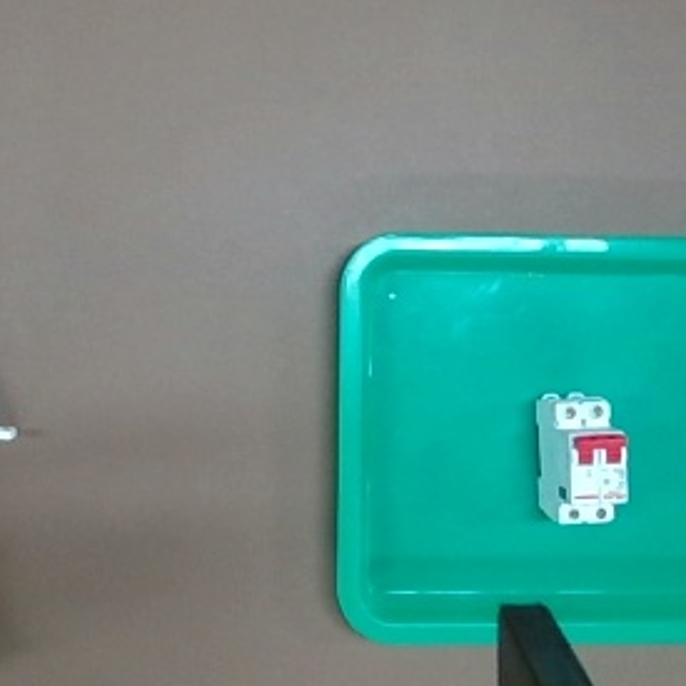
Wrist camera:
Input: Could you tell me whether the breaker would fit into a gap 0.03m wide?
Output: No.
